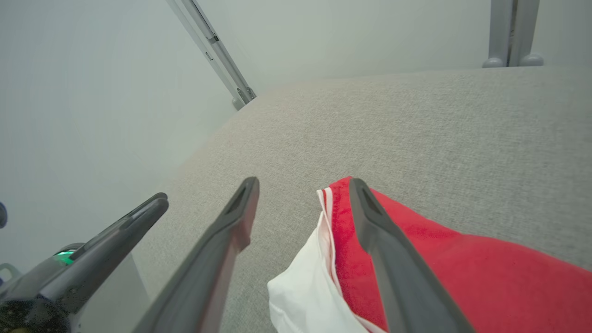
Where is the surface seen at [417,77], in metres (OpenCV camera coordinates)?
(0.188, -0.134, 0.346)

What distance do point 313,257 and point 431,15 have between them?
1.981 feet

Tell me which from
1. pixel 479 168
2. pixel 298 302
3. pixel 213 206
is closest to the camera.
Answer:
pixel 298 302

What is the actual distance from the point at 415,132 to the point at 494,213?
4.57 inches

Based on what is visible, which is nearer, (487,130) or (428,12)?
(487,130)

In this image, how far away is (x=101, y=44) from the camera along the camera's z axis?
59.5 centimetres

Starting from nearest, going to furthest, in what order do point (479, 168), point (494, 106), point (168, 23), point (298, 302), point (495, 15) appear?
1. point (298, 302)
2. point (479, 168)
3. point (494, 106)
4. point (495, 15)
5. point (168, 23)

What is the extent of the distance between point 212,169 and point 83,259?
28.2cm

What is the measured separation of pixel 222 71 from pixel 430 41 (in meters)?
0.743

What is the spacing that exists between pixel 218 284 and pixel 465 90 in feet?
1.093

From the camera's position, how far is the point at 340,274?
0.167 meters

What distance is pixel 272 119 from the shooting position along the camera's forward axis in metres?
0.440

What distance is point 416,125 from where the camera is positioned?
0.857 feet

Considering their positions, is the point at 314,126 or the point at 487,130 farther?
the point at 314,126

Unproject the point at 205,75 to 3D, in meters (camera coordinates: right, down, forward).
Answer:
(-0.347, -0.345, 0.878)

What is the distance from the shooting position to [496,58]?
1.637 feet

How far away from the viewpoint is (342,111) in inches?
13.88

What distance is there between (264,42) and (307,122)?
625mm

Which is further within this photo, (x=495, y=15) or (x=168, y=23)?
(x=168, y=23)

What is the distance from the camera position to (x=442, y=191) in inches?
7.64

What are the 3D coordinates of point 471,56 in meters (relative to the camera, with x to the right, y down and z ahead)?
(0.416, -0.254, 0.522)

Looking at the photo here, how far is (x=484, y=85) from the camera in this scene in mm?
264

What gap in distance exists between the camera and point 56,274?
0.127 m
